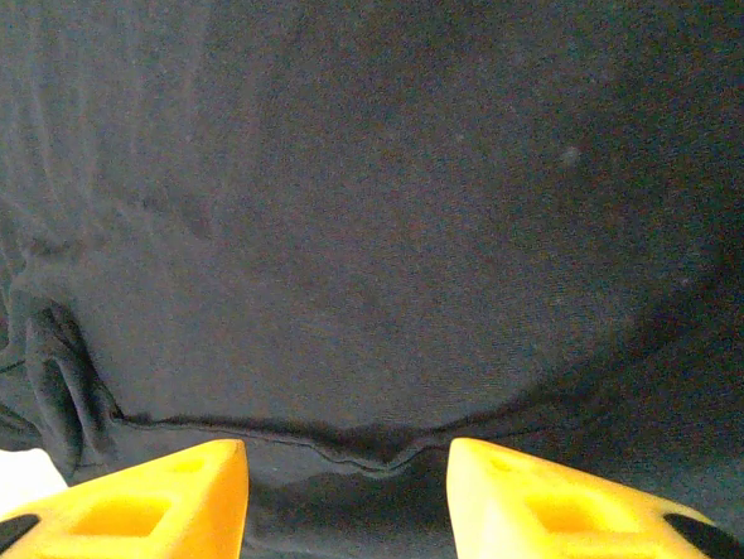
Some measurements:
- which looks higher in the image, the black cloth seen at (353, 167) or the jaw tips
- the black cloth seen at (353, 167)
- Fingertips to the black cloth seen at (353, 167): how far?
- 8.3 centimeters
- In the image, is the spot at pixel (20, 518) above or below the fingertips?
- below
